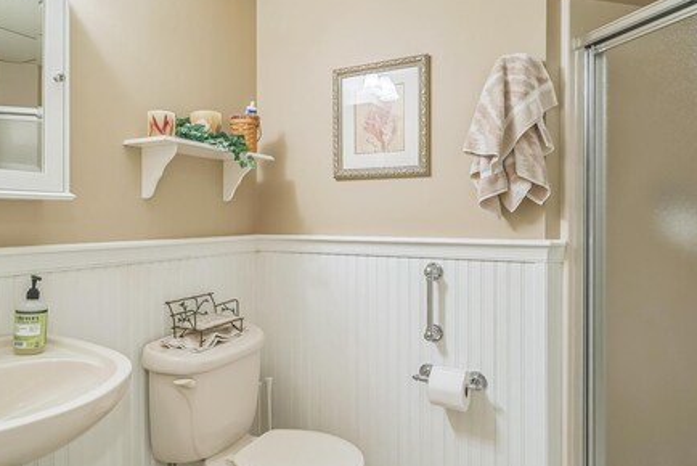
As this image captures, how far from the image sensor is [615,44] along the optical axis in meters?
1.59

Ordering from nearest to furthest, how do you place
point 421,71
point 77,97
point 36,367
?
point 36,367 < point 77,97 < point 421,71

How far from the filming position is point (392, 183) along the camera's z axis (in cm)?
191

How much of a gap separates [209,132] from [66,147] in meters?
0.53

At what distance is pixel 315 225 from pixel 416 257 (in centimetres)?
49

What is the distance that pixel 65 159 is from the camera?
4.04ft

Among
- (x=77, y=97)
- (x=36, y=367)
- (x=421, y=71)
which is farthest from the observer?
(x=421, y=71)

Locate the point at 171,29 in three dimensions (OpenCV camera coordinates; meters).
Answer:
(-0.68, -0.77, 1.69)

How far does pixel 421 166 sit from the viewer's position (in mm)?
1846

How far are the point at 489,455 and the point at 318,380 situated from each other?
74 centimetres

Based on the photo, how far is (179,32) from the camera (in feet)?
5.67

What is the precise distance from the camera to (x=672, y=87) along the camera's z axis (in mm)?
1434

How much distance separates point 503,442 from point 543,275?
24.7 inches

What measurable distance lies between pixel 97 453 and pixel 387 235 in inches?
50.7

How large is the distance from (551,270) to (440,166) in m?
0.55

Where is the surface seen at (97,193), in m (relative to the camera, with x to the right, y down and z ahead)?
(-0.81, -0.13, 1.42)

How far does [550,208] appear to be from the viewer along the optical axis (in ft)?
5.55

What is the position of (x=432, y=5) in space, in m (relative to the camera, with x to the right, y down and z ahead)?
(0.33, -0.90, 1.83)

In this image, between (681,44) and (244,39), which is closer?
(681,44)

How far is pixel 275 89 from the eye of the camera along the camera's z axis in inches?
84.0

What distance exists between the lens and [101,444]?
4.64 ft

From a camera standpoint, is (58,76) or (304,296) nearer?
(58,76)

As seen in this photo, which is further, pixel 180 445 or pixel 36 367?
pixel 180 445
